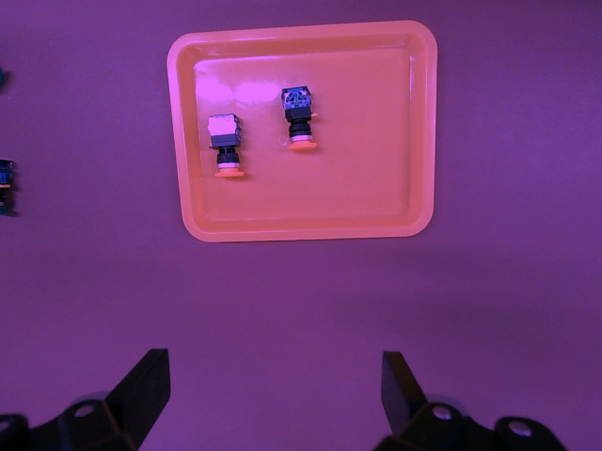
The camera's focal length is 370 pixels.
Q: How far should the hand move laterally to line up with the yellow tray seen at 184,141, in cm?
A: 14.3 cm left
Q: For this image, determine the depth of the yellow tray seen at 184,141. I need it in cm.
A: 47.5 cm
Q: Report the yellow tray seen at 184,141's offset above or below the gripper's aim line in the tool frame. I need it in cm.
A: 13.5 cm up
